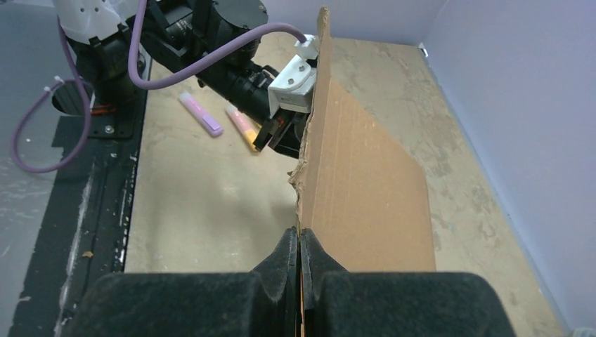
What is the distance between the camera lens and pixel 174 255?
45.3 centimetres

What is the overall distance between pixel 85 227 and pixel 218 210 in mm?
189

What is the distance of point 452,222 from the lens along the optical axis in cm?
59.6

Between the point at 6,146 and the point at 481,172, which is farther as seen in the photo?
the point at 481,172

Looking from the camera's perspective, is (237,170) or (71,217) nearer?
(71,217)

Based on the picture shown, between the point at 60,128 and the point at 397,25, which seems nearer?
the point at 60,128

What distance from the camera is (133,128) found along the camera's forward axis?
0.544m

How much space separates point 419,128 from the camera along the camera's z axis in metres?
0.716

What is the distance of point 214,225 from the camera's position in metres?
0.490

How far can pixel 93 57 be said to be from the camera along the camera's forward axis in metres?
0.448

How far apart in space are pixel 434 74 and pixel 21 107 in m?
0.924

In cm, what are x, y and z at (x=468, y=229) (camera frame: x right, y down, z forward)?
(32.3, 11.1, 59.5)

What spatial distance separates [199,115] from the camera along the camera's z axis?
584 millimetres

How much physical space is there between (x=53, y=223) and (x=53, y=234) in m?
0.017

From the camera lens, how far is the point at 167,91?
61.1 cm

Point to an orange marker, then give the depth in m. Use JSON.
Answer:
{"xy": [241, 128], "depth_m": 0.588}

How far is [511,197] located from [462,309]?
0.756 meters

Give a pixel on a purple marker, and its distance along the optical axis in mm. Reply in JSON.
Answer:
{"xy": [199, 114], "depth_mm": 584}

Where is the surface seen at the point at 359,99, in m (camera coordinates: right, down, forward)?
(0.132, -0.173, 0.721)
